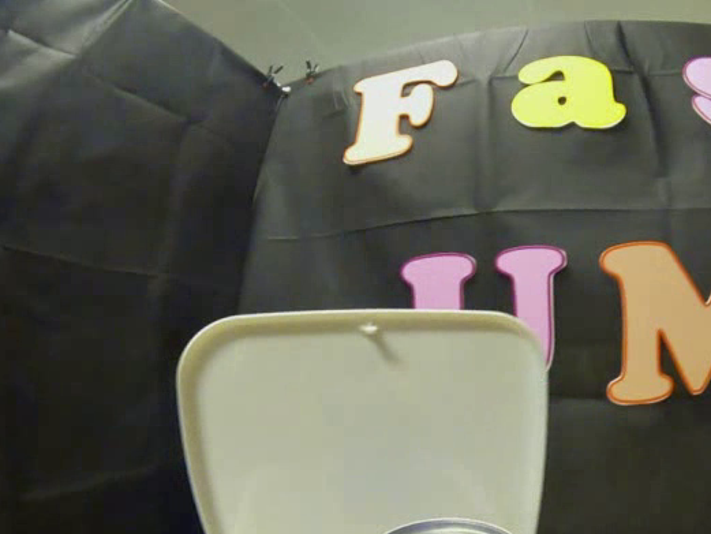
> Find the distance between point (347, 216) and the camera. In meters, please.
0.906
> Is the gap between the camera and point (478, 83) smaller than 2m?
Yes.
> Quick one: depth of the flat white hinged lid seen at (365, 439) in meters?
0.209
